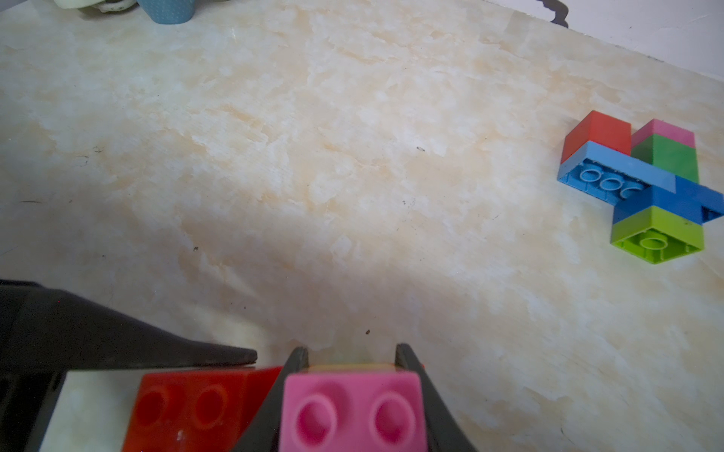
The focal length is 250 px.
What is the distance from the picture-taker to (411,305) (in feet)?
0.589

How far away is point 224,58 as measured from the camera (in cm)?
29.2

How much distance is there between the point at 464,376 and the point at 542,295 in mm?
83

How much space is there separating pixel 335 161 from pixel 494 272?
6.17 inches

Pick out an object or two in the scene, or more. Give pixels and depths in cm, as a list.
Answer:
- pink studded plastic brick [353, 411]: 5.4 cm

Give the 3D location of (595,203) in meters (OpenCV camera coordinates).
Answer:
(0.212, -0.011, 0.220)

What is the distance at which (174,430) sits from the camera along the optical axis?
7.3cm

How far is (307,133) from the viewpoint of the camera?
24.6 centimetres

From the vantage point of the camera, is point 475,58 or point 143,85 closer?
point 143,85

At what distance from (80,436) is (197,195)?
0.152 metres

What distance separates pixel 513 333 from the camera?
0.173 metres

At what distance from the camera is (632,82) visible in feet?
0.965

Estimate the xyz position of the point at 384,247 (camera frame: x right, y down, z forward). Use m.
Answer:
(0.025, 0.022, 0.198)

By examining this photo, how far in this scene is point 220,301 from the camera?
177mm

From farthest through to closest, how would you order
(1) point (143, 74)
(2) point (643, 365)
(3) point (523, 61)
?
(3) point (523, 61) > (1) point (143, 74) > (2) point (643, 365)

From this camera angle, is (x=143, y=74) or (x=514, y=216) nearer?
(x=514, y=216)

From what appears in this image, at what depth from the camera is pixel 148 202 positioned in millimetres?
209

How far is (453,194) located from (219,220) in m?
0.197
